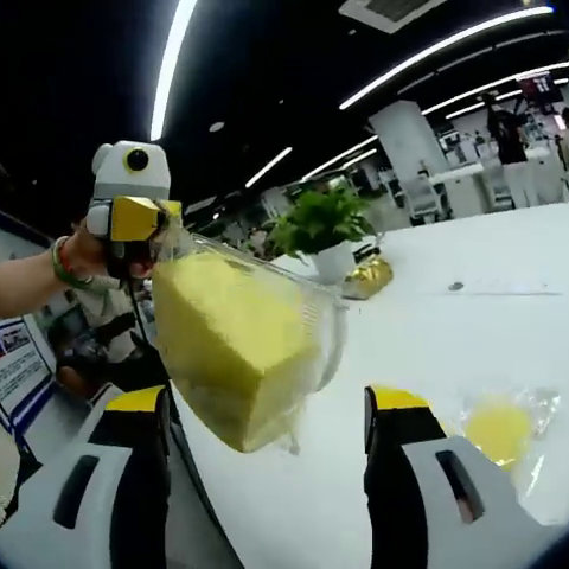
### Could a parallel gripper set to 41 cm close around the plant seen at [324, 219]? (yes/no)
yes

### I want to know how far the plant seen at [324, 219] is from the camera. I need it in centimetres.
76.8 cm

